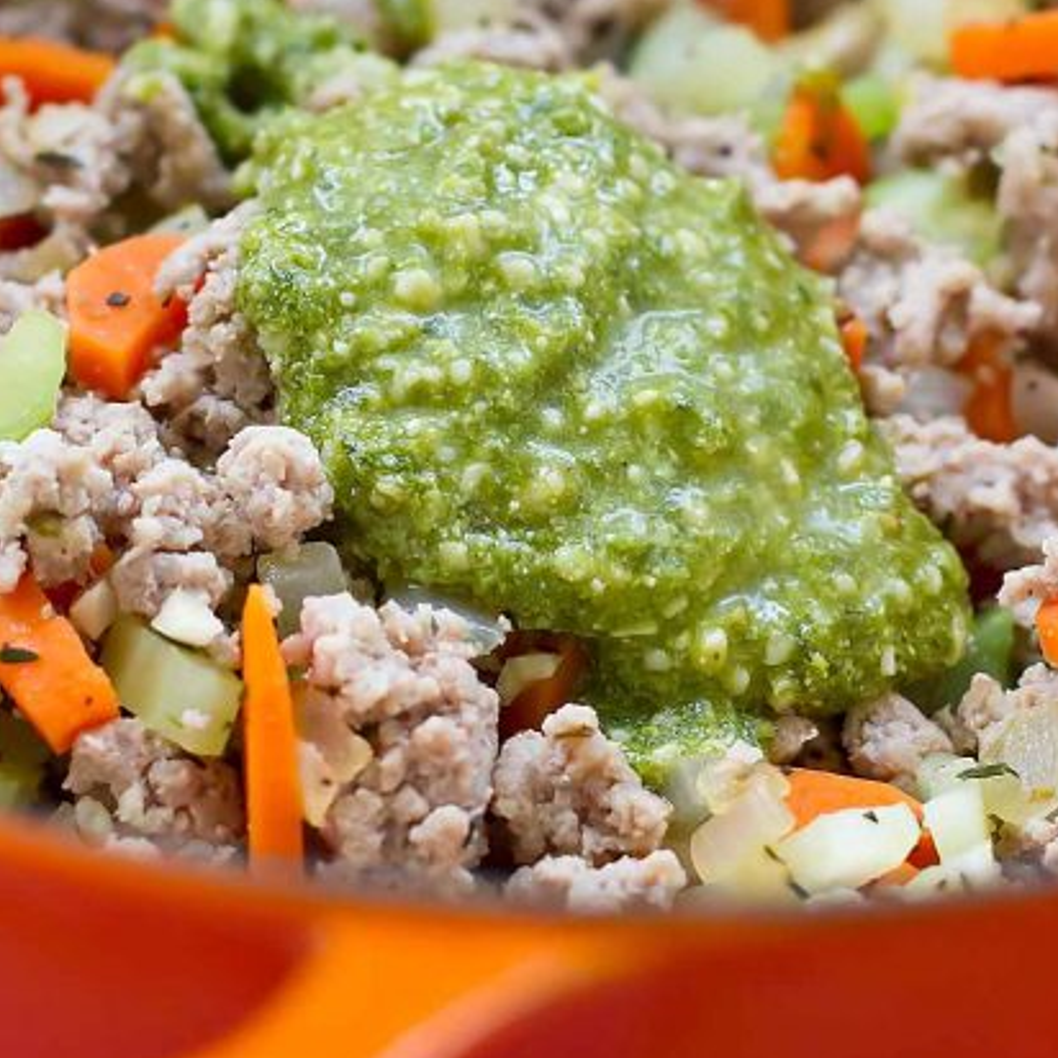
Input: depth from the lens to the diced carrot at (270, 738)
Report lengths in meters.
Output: 0.345 meters
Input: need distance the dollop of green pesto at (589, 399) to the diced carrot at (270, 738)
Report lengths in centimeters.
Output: 4.6 centimeters
